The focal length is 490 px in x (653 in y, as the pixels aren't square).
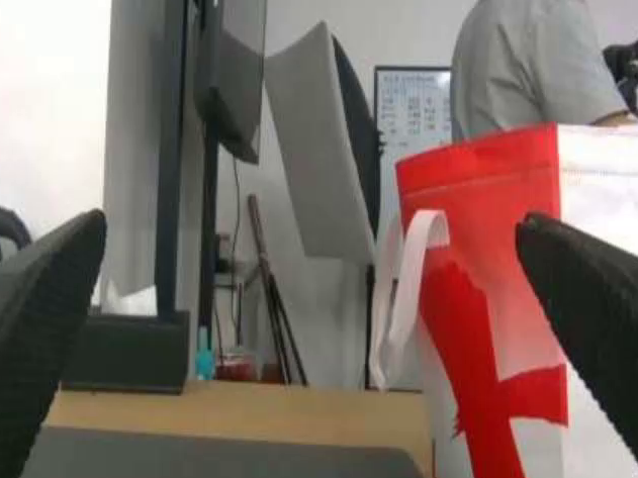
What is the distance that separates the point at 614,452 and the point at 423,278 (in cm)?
16.1

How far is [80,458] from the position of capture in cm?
56.2

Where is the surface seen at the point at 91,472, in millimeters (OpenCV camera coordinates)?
(-252, 195, 533)

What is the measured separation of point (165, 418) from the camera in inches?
28.00

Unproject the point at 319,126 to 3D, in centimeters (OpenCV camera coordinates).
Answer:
(0.2, -31.4, 184.9)

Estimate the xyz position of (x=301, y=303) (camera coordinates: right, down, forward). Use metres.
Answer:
(-0.103, 0.297, 3.062)

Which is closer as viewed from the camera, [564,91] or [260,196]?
[564,91]

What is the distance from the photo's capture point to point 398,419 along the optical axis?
0.811 m

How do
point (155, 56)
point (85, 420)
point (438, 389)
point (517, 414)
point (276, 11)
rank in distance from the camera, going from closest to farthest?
point (517, 414) → point (438, 389) → point (85, 420) → point (155, 56) → point (276, 11)

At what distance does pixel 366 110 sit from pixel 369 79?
1101mm

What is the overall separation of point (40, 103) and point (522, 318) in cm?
88.1

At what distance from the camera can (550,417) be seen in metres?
0.352

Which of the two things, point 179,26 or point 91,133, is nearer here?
point 91,133

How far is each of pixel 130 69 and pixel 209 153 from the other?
526mm

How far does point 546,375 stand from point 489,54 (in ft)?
3.038

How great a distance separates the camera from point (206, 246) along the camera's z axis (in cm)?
153.7

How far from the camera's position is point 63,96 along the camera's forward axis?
2.932ft

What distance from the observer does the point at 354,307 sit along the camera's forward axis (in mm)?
3054

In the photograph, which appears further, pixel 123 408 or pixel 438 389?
pixel 123 408

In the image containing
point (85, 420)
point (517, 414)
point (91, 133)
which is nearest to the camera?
point (517, 414)

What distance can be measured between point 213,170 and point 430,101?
1.517 meters

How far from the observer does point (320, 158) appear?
189.8 cm

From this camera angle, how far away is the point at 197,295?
158.8cm
